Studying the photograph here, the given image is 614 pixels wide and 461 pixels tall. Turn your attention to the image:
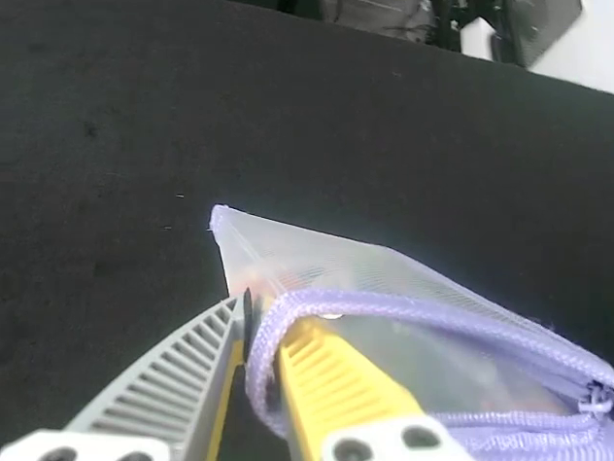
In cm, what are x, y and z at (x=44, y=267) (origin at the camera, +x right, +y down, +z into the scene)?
(-16.1, 2.3, 26.8)

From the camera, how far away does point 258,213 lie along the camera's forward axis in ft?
1.005

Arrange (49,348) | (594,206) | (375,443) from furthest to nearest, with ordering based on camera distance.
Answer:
(594,206)
(49,348)
(375,443)

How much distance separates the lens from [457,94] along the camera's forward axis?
369 millimetres

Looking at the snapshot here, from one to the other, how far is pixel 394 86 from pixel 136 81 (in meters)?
0.200

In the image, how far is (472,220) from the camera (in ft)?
1.105

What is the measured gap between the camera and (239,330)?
11.7 cm

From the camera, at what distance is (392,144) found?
1.127 feet

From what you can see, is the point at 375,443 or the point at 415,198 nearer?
the point at 375,443

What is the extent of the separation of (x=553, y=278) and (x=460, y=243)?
7.5cm

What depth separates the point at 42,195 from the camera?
0.920 feet

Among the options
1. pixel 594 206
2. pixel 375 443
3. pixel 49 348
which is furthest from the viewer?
pixel 594 206

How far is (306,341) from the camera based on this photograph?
108 millimetres

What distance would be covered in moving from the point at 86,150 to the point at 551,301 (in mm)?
346

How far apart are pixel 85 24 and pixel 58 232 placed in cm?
15.9

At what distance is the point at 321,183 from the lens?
1.058 ft

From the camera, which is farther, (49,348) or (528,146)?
(528,146)

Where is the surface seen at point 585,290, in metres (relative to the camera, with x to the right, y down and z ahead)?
(0.209, 0.045, 0.338)

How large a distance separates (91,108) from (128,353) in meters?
0.169

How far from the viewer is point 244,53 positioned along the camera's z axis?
341 mm

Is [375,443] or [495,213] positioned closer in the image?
[375,443]

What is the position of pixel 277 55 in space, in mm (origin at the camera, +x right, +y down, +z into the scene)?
(-23, -138, 347)

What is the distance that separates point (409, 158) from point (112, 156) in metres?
0.217
